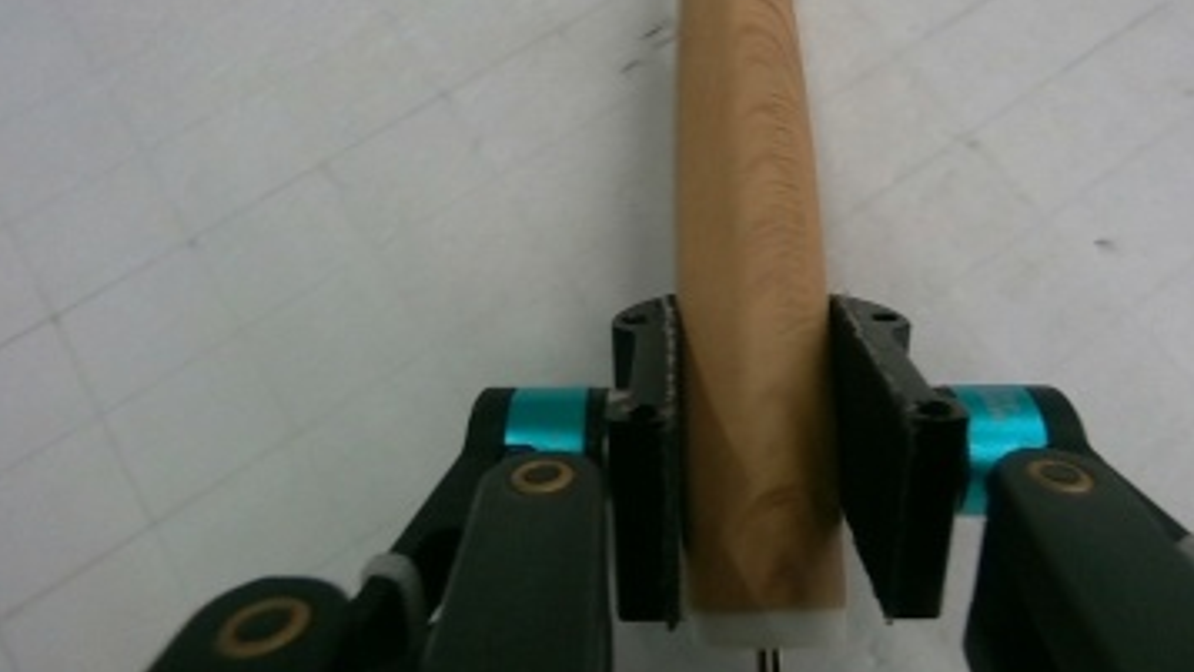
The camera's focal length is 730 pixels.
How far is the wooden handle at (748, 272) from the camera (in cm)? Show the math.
True span ≈ 1.8 cm
Edges: (679, 275), (823, 270)
Span in the image = √((823 − 679)² + (275 − 270)²) = 144 px
Distance from the camera = focal length × true span ÷ span in the image = 730 × 1.8 ÷ 144 = 9.1 cm
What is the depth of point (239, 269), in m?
0.12
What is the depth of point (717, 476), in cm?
8.5
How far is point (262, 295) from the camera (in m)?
0.12
